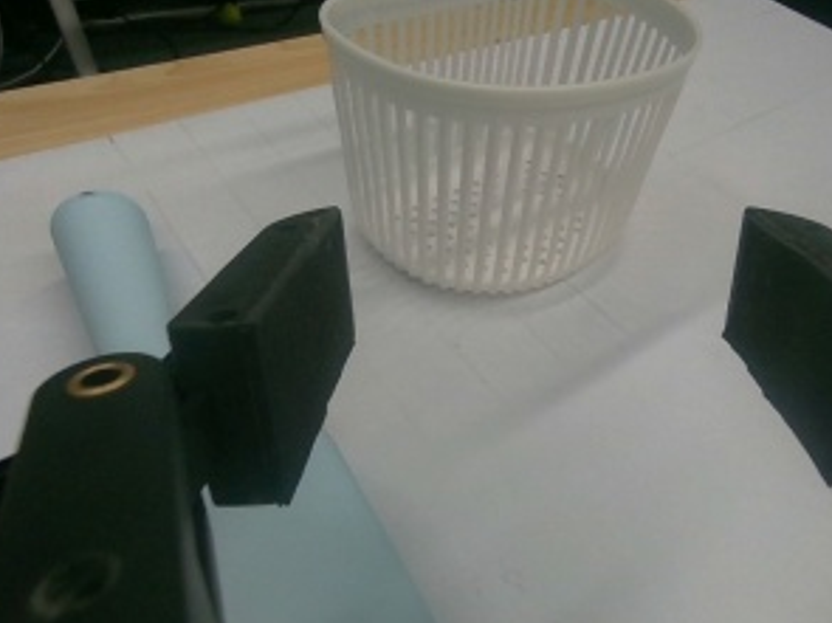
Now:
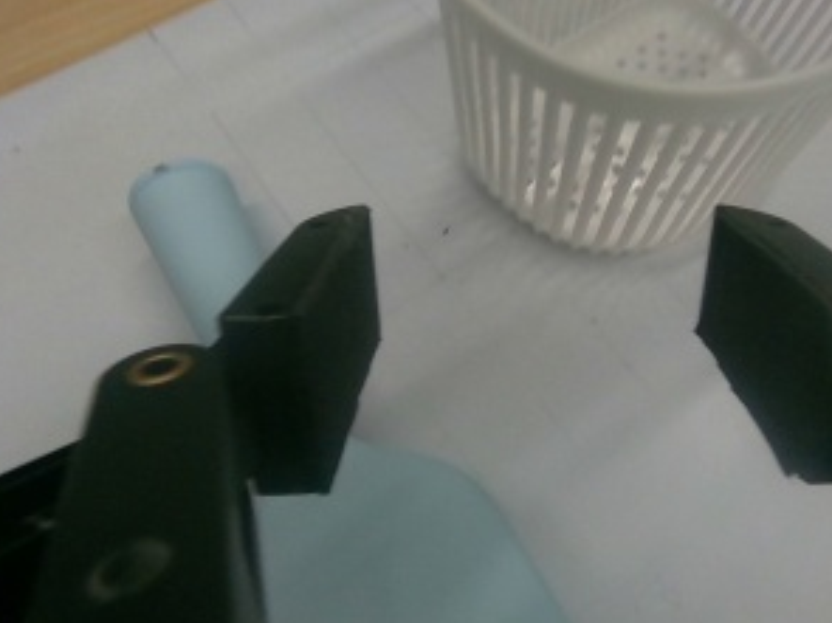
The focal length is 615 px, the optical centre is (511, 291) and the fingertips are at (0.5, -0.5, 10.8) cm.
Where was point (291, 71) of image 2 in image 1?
[223, 167]
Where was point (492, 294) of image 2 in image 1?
[367, 326]
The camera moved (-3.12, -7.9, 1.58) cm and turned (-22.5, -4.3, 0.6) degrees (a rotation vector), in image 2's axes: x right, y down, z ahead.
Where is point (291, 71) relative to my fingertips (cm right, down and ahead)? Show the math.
Same point in image 1: (223, 167)
Lens distortion: small
Without the rotation = (223, 167) rotated by (22.5, 4.3, -0.6) degrees = (231, -108)
Parallax in y = -108 - 71 = -179 px
Pixels from centre = -108 - 291 = -399 px
Depth = (focal length · move down - pixels from centre · move ahead) / parallax = (615 · (-7.9) - (-399) · 1.58) / (-179) = (-4858.5 - (-630.42)) / (-179) = -4228.08 / (-179) = 23.6 cm
Right of the camera = (x - centre x) · depth / focal length = (291 - 511) · 23.6 / 615 = -8.4 cm
Down from the camera = (y - centre y) · depth / focal length = (71 - 291) · 23.6 / 615 = -8.4 cm
Offset = (right, down, depth) - fingertips = (-8.4, -8.4, 23.6) - (0.5, -0.5, 10.8) = (-8.9, -7.9, 12.8) cm
Would the fingertips close on that exact spot? no
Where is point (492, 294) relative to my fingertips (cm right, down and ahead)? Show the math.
Same point in image 1: (367, 326)
Lens distortion: small
Without the rotation = (367, 326) rotated by (22.5, 4.3, -0.6) degrees = (408, 79)
Parallax in y = 79 - 294 = -215 px
Pixels from centre = 79 - 291 = -212 px
Depth = (focal length · move down - pixels from centre · move ahead) / parallax = (615 · (-7.9) - (-212) · 1.58) / (-215) = (-4858.5 - (-334.96)) / (-215) = -4523.54 / (-215) = 21.0 cm
Right of the camera = (x - centre x) · depth / focal length = (492 - 511) · 21.0 / 615 = -0.6 cm
Down from the camera = (y - centre y) · depth / focal length = (294 - 291) · 21.0 / 615 = 0.1 cm
Offset = (right, down, depth) - fingertips = (-0.6, 0.1, 21.0) - (0.5, -0.5, 10.8) = (-1.1, 0.6, 10.2) cm
Would the fingertips close on that exact spot? no
